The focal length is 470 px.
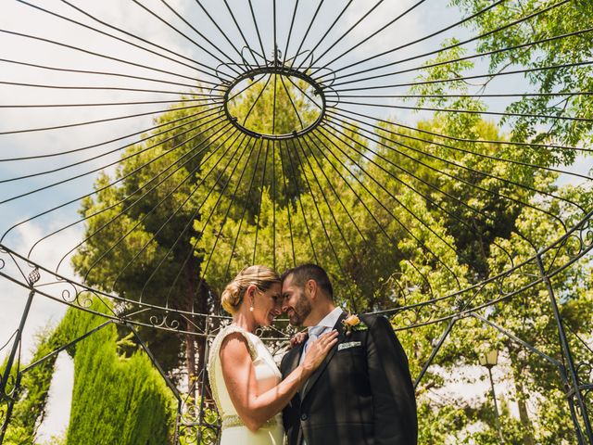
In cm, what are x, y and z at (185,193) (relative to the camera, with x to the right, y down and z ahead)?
(-329, -87, 1409)

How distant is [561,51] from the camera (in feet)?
18.5

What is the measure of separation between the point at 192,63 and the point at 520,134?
5.15 meters

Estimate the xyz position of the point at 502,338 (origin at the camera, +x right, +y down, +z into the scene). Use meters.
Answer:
(4.53, 2.55, 10.42)

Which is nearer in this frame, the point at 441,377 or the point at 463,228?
the point at 441,377

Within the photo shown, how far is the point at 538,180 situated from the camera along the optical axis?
10.7 m

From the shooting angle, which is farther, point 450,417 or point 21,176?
point 450,417

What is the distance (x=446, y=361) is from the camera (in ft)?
35.0

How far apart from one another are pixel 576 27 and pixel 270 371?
16.6ft

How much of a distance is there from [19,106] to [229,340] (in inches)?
64.8

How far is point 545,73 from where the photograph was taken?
5902mm

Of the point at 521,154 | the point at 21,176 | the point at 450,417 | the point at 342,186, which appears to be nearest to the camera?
the point at 21,176

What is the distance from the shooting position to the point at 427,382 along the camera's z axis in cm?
1134

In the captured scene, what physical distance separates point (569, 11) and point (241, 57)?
466cm

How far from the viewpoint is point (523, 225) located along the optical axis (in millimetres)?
10617

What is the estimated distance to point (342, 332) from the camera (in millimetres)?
2344

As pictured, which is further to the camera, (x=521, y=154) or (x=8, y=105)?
(x=521, y=154)

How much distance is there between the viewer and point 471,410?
1547 cm

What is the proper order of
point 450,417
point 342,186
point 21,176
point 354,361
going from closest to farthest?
1. point 354,361
2. point 21,176
3. point 450,417
4. point 342,186

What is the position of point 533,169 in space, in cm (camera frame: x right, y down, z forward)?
(305, -69, 612)

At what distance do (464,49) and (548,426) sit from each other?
27.6 ft

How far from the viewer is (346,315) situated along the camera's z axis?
253 centimetres

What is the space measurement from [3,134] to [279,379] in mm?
2021
